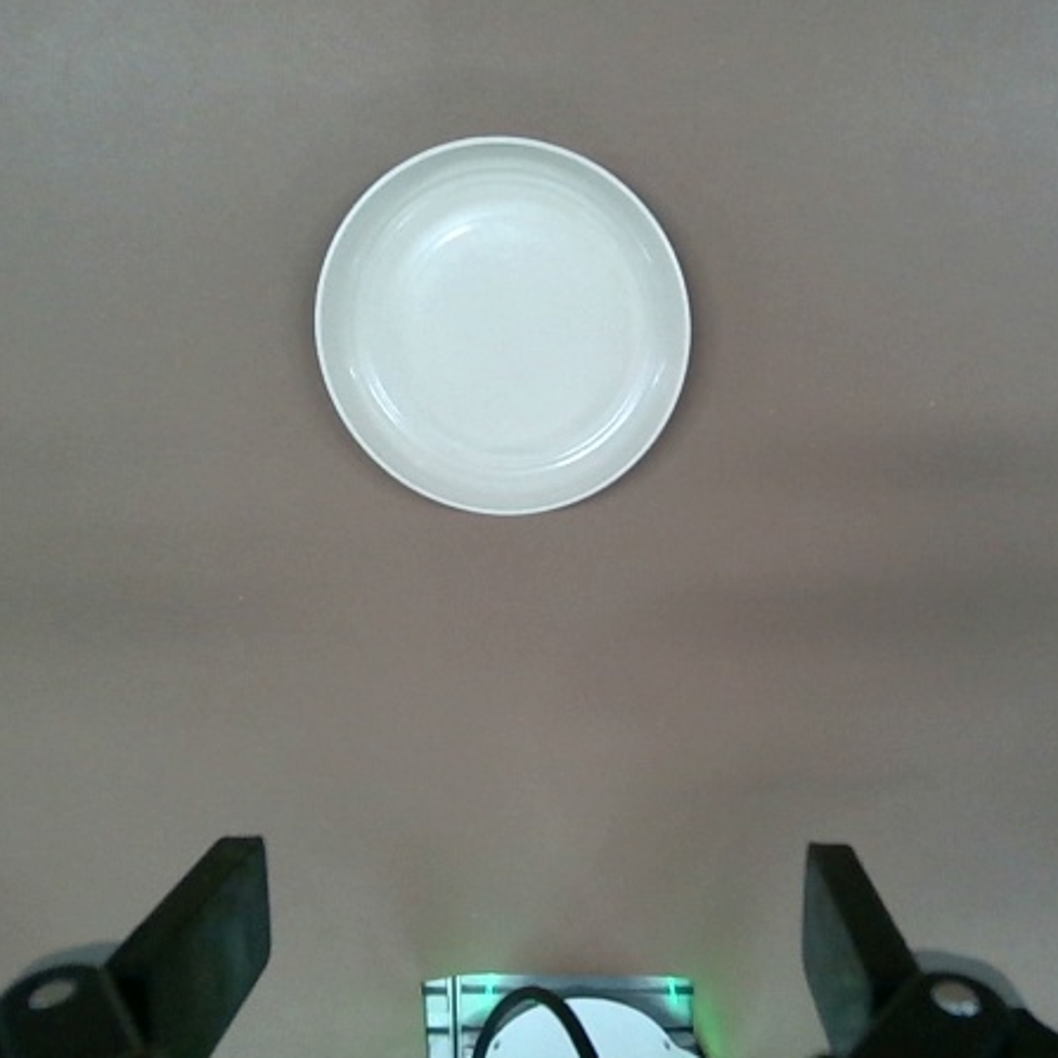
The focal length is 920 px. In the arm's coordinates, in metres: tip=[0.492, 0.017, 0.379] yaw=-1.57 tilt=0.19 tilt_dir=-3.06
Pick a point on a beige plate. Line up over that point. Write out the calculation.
Beige plate: at (502, 323)
Spot straight below the gripper: (568, 435)
Error right in the image ≈ -0.035 m
Error up in the image ≈ 0.063 m
Image right, in the arm's axes = (cos(yaw), sin(yaw)) = (cos(-1.57), sin(-1.57)) = (0.001, -1.000)
Image up, in the arm's axes = (-sin(yaw), cos(yaw)) = (1.000, 0.001)
Move = error right · image right + error up · image up = -0.035 · (0.001, -1.000) + 0.063 · (1.000, 0.001) = (0.063, 0.035) m
New position = tip + move = (0.492, 0.017) + (0.063, 0.035) = (0.555, 0.052) m
Distance to move = √(0.063² + 0.035²) = 0.072 m
Already lined up (within 0.02 m)? 0.072 ≥ 0.02, so no
